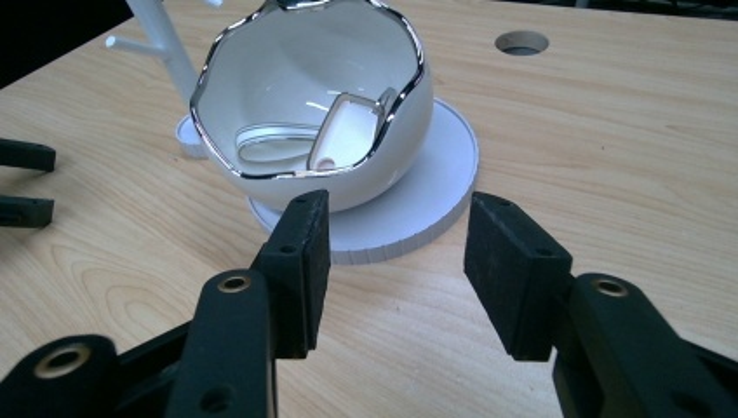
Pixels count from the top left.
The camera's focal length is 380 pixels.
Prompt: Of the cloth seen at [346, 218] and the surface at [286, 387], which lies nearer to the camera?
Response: I don't see the cloth anywhere in the frame.

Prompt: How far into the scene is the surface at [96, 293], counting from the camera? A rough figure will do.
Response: Estimated at 244 millimetres.

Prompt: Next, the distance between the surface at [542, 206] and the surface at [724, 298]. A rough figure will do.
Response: About 97 millimetres apart.

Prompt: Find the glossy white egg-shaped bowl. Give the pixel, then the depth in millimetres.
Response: [314, 122], 258 millimetres

